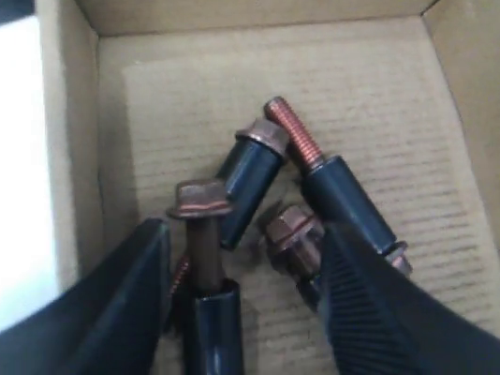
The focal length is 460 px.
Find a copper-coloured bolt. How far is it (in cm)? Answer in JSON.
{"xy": [201, 202], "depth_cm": 13.6}
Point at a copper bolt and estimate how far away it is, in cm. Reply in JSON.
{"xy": [279, 112], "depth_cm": 17.0}
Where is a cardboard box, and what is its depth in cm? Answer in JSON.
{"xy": [400, 44], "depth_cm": 19.8}
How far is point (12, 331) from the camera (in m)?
0.068
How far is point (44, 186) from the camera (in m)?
0.159
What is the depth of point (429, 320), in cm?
7.4
